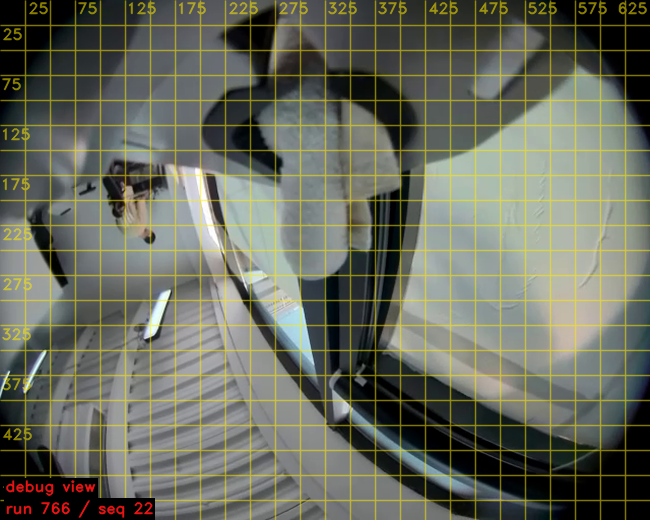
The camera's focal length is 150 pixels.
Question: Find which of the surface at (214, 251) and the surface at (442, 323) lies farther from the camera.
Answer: the surface at (214, 251)

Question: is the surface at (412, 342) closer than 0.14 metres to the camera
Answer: no

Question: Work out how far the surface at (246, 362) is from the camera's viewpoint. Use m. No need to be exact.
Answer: about 1.11 metres

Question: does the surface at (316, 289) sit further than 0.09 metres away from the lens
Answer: yes

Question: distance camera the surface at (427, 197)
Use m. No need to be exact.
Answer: about 0.15 metres

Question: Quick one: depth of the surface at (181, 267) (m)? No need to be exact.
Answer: about 2.28 metres

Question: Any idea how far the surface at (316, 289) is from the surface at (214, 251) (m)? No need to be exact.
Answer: about 2.50 metres

